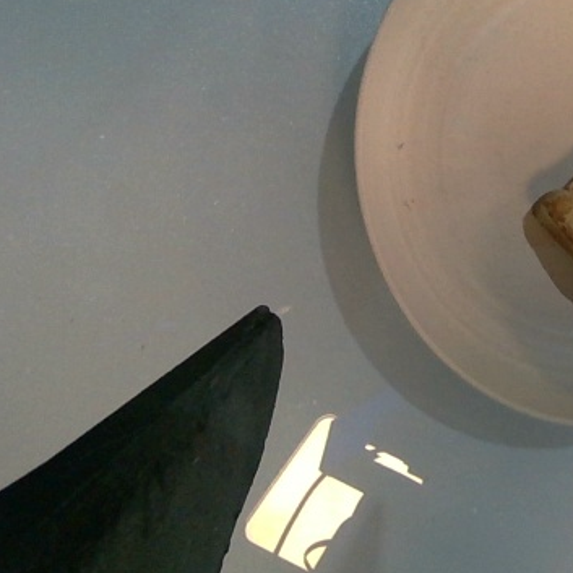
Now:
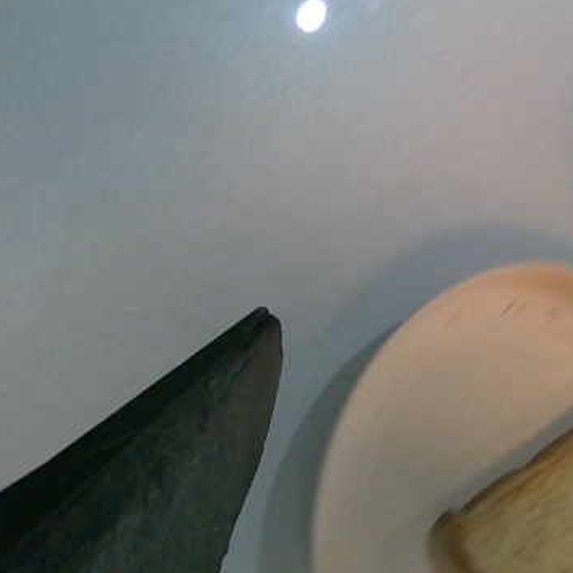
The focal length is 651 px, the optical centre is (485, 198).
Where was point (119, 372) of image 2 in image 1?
[389, 295]
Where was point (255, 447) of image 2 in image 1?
on the gripper
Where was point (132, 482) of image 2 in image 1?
on the gripper
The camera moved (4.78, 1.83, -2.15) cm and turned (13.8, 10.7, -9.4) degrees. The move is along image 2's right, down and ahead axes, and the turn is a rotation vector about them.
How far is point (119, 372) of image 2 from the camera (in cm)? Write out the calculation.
In image 1: (389, 295)
Lens distortion: small
Corrected for the turn = (389, 295) rotated by (-13.8, -10.7, 9.4) degrees = (218, 444)
Shift in x = 218 - 119 = 99 px
Pixels from centre = 218 - 485 = -267 px
Depth = (focal length * move right - pixels from centre * move ahead) / shift = (651 * 4.78 - (-267) * (-2.15)) / 99 = (3111.78 - 574.05) / 99 = 2537.73 / 99 = 25.6 cm
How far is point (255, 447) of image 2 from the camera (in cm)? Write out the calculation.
In image 1: it moves with the camera, so can't triangulate
Depth by eye ~ 9.2 cm
